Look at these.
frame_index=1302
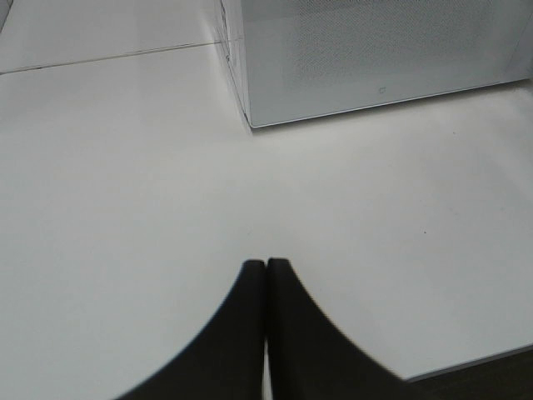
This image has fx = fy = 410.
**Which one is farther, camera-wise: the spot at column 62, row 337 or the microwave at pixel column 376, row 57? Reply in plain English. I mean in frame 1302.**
The microwave at pixel column 376, row 57 is deeper.

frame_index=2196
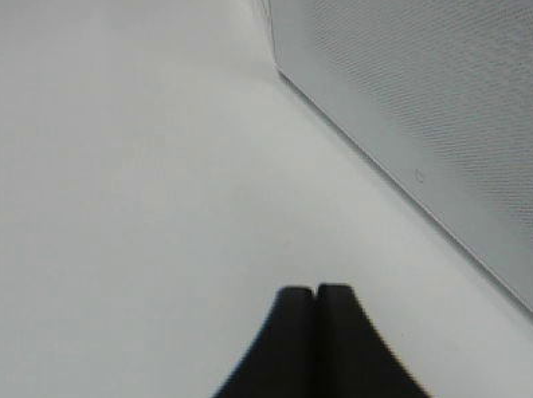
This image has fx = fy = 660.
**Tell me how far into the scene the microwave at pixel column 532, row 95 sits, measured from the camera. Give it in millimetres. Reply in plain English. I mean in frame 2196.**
The microwave at pixel column 532, row 95 sits about 282 mm away.

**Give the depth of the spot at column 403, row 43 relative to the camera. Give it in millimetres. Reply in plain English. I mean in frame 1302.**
Depth: 459 mm.

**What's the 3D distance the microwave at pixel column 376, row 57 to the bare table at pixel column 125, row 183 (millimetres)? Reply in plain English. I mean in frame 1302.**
I get 318 mm.

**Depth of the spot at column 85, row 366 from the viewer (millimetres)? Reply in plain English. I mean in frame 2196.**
386 mm.

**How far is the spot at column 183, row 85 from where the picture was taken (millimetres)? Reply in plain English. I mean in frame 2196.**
It's roughly 519 mm from the lens.

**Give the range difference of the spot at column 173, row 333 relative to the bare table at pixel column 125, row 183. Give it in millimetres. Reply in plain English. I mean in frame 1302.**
Looks like -114 mm.

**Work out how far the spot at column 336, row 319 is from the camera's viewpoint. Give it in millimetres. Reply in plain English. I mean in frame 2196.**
102 mm or so.

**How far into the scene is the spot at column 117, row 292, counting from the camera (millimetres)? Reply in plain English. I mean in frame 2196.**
412 mm, roughly.

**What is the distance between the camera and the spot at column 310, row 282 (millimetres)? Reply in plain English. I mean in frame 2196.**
About 403 mm from the camera.

